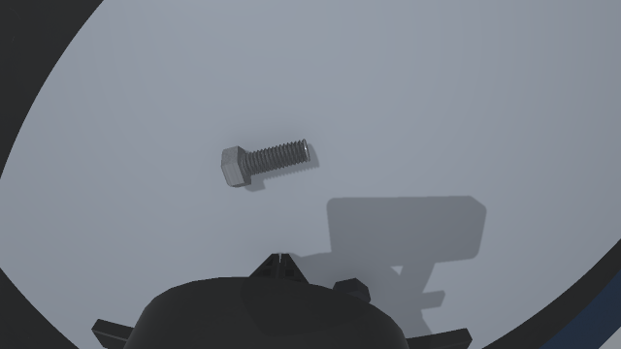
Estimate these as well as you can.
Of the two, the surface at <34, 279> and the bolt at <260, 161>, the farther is the surface at <34, 279>.
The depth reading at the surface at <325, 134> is 3.8 in.
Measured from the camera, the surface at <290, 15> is 3.2 in away.
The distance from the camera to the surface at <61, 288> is 5.2 in.
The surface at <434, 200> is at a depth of 4.3 in.
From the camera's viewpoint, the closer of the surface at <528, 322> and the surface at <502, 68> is the surface at <502, 68>.
